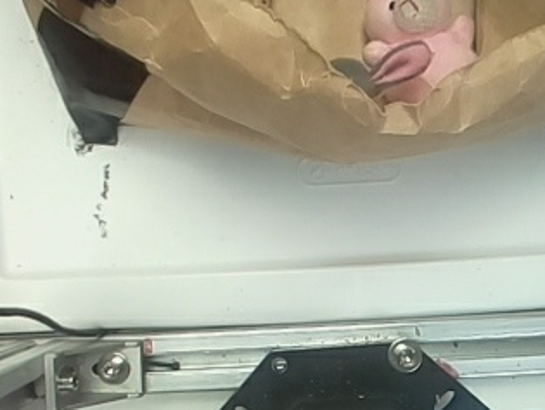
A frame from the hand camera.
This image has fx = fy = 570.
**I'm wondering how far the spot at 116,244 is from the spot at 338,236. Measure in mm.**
115

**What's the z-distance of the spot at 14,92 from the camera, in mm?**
301

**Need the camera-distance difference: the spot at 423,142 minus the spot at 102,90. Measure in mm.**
-58

